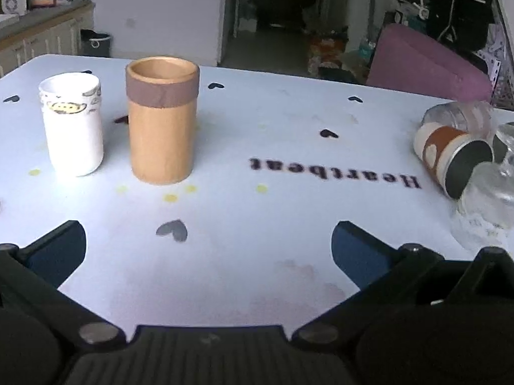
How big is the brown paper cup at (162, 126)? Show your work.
Physical span ≈ 13.4 cm
Endpoints: (162, 56), (162, 184)
Span in the image = 184 − 56 = 128 px
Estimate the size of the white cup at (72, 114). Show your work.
Physical span ≈ 11.1 cm
Endpoints: (68, 73), (79, 176)
Span in the image = √((79 − 68)² + (176 − 73)²) = 104 px
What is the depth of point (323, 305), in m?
0.26
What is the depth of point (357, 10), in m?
2.67
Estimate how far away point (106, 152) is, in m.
0.44
